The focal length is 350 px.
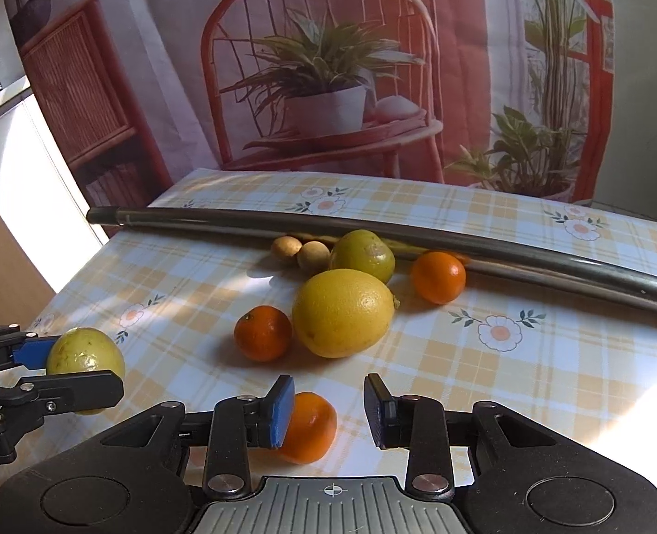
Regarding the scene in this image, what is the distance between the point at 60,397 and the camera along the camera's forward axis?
0.112m

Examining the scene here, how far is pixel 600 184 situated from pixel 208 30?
39.52 inches

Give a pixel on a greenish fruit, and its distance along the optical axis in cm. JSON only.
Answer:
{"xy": [362, 255], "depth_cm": 23.7}

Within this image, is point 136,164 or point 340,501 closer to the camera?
point 340,501

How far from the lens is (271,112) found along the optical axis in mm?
566

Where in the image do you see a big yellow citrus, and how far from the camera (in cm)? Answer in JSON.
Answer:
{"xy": [343, 313], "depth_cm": 19.4}

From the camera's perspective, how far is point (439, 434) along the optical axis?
74 millimetres

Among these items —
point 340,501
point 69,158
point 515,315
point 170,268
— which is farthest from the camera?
point 69,158

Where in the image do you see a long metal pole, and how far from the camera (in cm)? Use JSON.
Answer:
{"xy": [531, 255], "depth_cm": 22.0}

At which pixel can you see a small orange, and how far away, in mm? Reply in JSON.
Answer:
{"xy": [310, 426], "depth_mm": 160}

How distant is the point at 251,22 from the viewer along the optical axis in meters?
0.453

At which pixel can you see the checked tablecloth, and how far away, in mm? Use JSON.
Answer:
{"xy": [554, 375], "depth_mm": 176}

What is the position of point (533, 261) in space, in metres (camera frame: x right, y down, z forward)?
(0.147, -0.007, 0.218)

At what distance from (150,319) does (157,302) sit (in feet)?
0.072

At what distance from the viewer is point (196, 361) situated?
0.801ft

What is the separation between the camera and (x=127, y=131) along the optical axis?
52.6 cm

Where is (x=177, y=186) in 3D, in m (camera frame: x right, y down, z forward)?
(-0.253, -0.140, 0.536)

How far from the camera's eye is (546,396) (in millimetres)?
167

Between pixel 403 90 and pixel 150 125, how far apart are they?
45.9 centimetres

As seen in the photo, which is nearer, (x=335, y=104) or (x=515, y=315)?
(x=515, y=315)

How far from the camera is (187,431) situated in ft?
0.273

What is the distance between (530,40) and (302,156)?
0.534m
